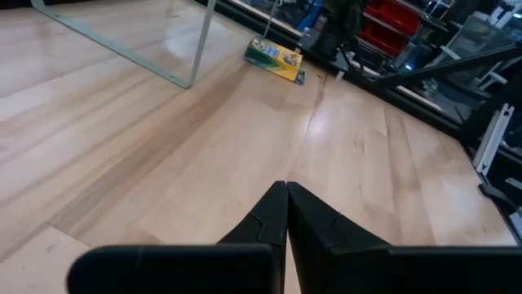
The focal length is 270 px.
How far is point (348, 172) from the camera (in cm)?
33.5
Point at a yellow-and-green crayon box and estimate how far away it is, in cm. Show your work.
Position in the image: (269, 55)
Opposite edges: (248, 46), (302, 70)
Apparent span = sqrt((302 - 248)^2 + (70 - 46)^2) = 59 px
Physical span ≈ 10.2 cm
Depth = focal length * physical span / apparent span = 270 * 10.2 / 59 = 46.7 cm
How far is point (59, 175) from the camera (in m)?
0.19
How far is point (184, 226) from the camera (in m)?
0.20
